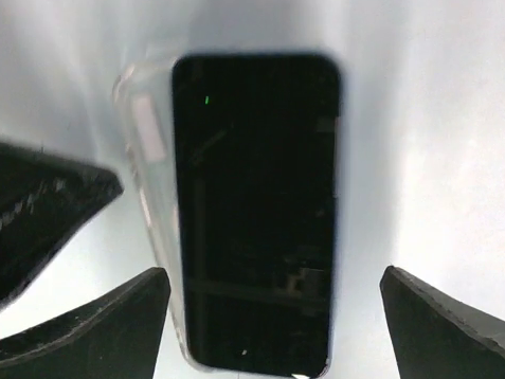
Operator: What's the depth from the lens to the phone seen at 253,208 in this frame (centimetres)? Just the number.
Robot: 19.8
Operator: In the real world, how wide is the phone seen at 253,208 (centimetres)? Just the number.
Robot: 7.4
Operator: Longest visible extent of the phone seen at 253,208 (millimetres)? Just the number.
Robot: 155
